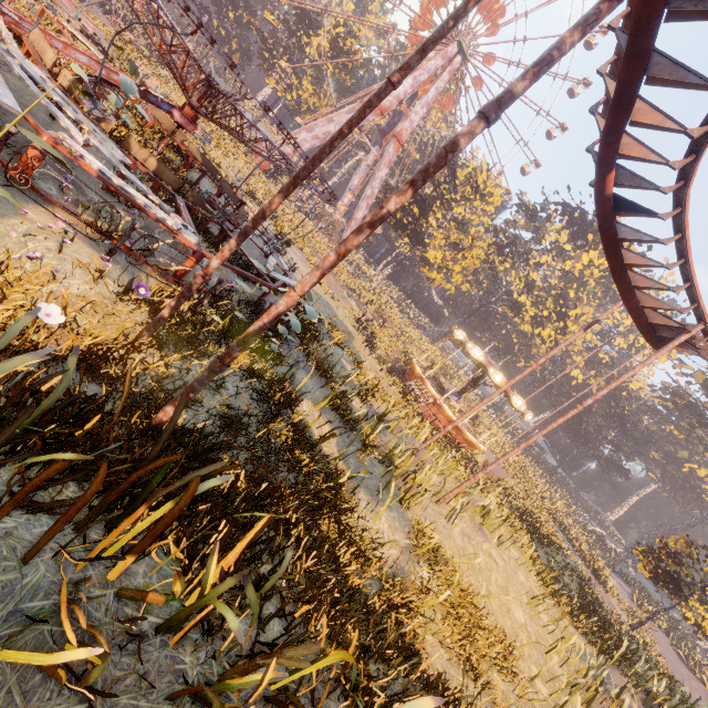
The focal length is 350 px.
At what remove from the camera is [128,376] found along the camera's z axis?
255cm

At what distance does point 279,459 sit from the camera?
6.97 meters

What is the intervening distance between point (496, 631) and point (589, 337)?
66.4 metres

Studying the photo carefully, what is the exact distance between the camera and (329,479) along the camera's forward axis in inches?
331

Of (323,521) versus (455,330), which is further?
(455,330)

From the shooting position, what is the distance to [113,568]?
8.16 ft

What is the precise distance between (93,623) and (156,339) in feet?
16.3

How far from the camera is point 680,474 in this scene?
5694 cm

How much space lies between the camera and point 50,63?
825 cm

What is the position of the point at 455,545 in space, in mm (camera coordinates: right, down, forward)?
(2875, 5452, 10055)

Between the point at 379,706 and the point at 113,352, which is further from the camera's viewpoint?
the point at 113,352

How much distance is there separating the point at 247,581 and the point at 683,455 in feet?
206

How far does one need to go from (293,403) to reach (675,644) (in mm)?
35212

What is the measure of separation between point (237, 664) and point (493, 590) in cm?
1061

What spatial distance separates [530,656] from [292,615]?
10.7 meters

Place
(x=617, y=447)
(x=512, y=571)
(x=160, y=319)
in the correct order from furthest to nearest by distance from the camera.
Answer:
(x=617, y=447)
(x=512, y=571)
(x=160, y=319)

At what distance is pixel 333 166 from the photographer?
78.3 meters

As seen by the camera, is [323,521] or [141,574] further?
[323,521]

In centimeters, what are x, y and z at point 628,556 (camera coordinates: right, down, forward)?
(3592, 2652, 4625)

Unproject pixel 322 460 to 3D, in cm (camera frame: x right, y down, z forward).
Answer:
(-76, 257, 852)

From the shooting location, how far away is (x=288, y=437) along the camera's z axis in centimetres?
764

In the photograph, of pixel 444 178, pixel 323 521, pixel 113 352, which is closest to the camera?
pixel 113 352

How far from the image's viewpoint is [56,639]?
210 centimetres
